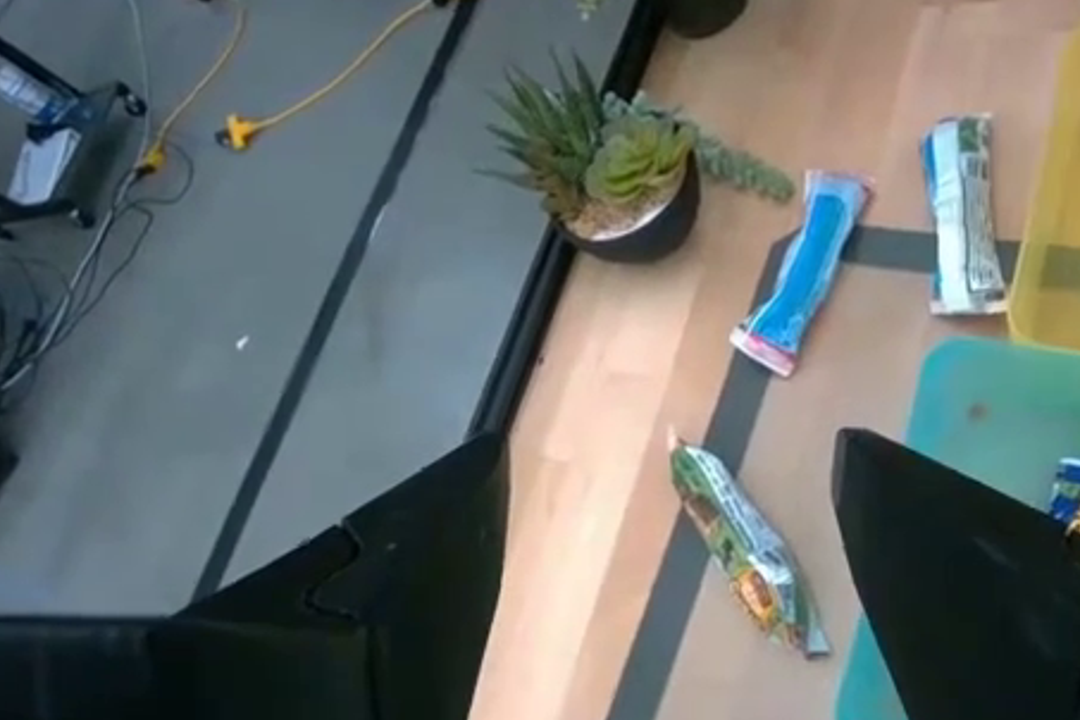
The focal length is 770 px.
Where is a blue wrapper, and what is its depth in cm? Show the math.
Location: (771, 334)
Endpoints: (757, 361), (845, 176)
Size in the image = √((845 − 757)² + (361 − 176)²) = 205 px
Actual size ≈ 12.7 cm
Distance from the camera = focal length × actual size / size in the image = 770 × 12.7 / 205 = 47.7 cm
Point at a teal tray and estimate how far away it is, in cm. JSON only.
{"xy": [1023, 406], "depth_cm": 38.5}
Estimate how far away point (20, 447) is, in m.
2.530
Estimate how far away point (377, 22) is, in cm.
265.0
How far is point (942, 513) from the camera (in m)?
0.078
